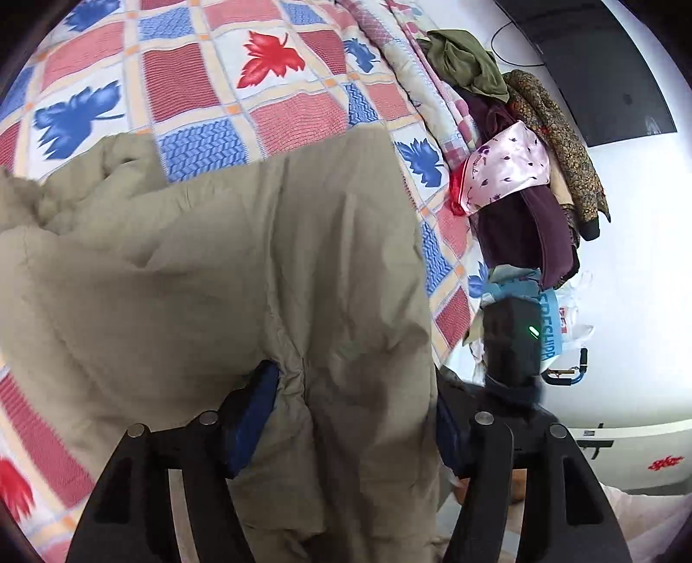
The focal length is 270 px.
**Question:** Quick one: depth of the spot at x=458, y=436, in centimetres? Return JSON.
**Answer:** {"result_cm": 6.8}

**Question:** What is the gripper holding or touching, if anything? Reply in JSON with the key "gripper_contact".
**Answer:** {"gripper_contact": "khaki cloth or garment"}

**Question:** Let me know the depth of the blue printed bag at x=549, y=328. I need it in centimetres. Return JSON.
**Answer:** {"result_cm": 68.7}

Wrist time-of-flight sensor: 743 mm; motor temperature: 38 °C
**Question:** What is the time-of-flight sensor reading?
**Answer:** The time-of-flight sensor reads 743 mm.

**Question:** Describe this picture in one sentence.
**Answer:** A black gripper is at a piece of khaki cloth spread over a bed or similar surface with a colorful patchwork-patterned cover, with a pile of clothes and fabrics off to the side.

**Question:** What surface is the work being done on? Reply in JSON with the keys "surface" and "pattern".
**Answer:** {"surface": "fabric cover", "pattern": "red, blue and white patchwork with leaf shapes"}

